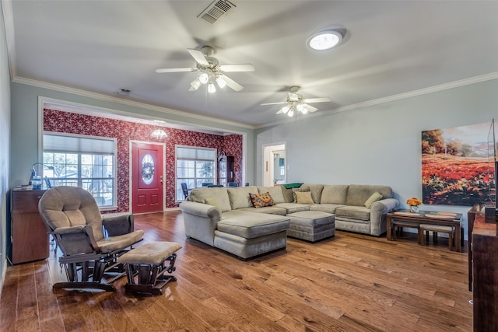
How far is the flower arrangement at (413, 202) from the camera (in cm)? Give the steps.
Edge pixels: (406, 201), (421, 201)
Real span: about 24.9 cm
Span in the image = 421 - 406 = 15 px
Focal length: about 230 px
Distance from the camera = focal length * real span / span in the image = 230 * 24.9 / 15 = 381.8 cm
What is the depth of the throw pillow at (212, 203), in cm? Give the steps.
Edge pixels: (204, 200), (221, 209)
Real span: about 31.4 cm
Span in the image = sqrt((221 - 204)^2 + (209 - 200)^2) = 19 px
Distance from the camera = focal length * real span / span in the image = 230 * 31.4 / 19 = 380.1 cm
